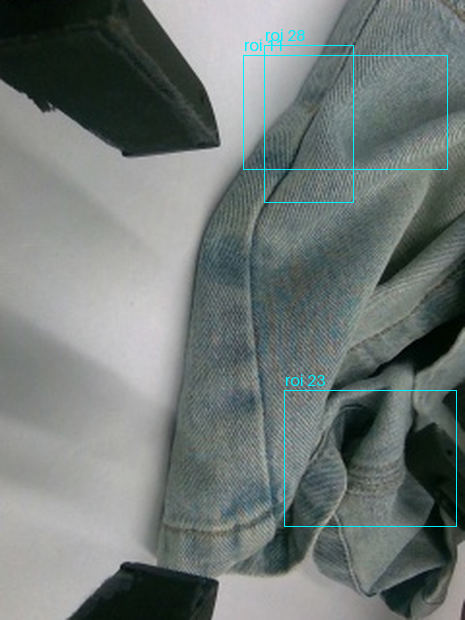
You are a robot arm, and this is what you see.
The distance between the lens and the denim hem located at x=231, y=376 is 13.4cm.
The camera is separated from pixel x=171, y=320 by 14.1cm.
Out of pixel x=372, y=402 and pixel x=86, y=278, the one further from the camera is pixel x=372, y=402.
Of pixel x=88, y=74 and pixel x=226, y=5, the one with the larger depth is pixel x=226, y=5.
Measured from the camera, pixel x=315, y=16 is 15.3cm away.
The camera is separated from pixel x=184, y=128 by 7.7cm.
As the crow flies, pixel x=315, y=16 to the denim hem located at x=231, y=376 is 13.1cm.
